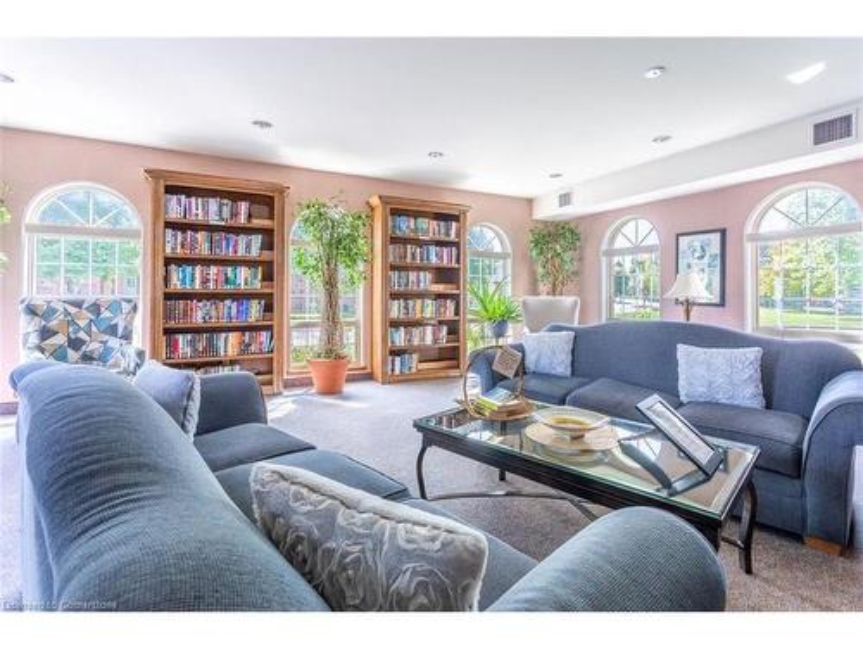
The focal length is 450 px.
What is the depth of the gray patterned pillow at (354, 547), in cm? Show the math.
Edges: (254, 517), (480, 593)
Physical size ≈ 33.3 cm
Size in the image = √((480 − 254)² + (593 − 517)²) = 238 px
Distance = focal length × physical size / size in the image = 450 × 33.3 / 238 = 63.0 cm
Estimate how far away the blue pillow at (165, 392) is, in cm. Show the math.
Edges: (137, 371), (197, 430)
Physical size ≈ 29.6 cm
Size in the image = √((197 − 137)² + (430 − 371)²) = 84 px
Distance = focal length × physical size / size in the image = 450 × 29.6 / 84 = 158.6 cm
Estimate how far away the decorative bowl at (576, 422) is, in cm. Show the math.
Edges: (535, 413), (607, 423)
Physical size ≈ 31.8 cm
Size in the image = √((607 − 535)² + (423 − 413)²) = 73 px
Distance = focal length × physical size / size in the image = 450 × 31.8 / 73 = 196.0 cm
